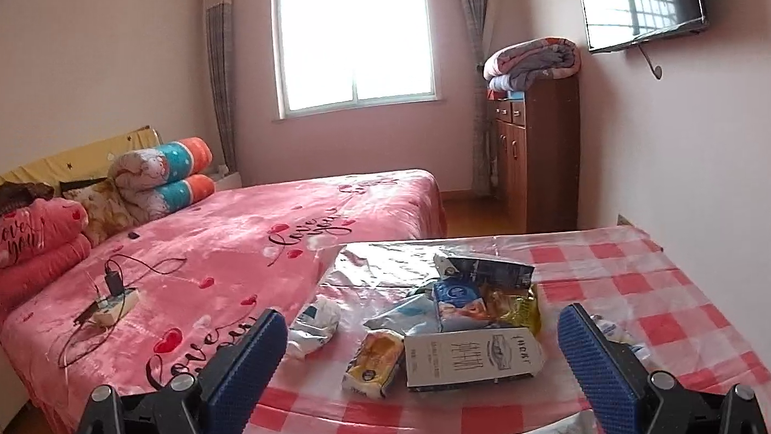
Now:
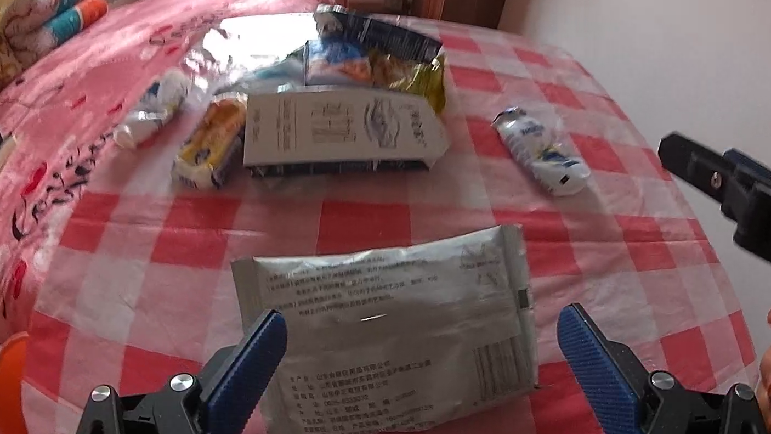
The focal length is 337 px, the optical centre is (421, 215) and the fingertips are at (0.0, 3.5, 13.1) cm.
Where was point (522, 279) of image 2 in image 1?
out of view
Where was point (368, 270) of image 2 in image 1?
out of view
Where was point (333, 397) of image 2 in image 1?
out of view
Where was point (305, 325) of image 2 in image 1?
out of view
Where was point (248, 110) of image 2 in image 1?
[406, 348]
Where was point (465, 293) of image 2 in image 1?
out of view
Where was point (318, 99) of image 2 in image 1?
[455, 340]
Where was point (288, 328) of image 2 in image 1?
out of view
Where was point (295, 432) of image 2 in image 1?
out of view
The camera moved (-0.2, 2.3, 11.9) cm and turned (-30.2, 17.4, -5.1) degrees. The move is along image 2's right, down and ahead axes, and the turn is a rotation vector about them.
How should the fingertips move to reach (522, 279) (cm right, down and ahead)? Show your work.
In image 1: out of view, so can't triangulate
Depth ≈ 15.4 cm
Right of the camera ≈ 4.9 cm
Down from the camera ≈ 3.0 cm
From the fingertips = (right, down, depth) − fingertips = (4.9, 3.0, 15.4) − (0.0, 3.5, 13.1) = (4.9, -0.5, 2.3) cm
Between the fingers? no
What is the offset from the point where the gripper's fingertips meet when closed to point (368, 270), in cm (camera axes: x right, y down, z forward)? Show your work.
In image 1: out of view, so can't triangulate
Depth ≈ 13.8 cm
Right of the camera = (x − centre x) × depth ÷ focal length = (368 − 421) × 13.8 ÷ 337 = -2.2 cm
Down from the camera = (y − centre y) × depth ÷ focal length = (270 − 215) × 13.8 ÷ 337 = 2.3 cm
From the fingertips = (right, down, depth) − fingertips = (-2.2, 2.3, 13.8) − (0.0, 3.5, 13.1) = (-2.2, -1.2, 0.7) cm
Between the fingers? maybe
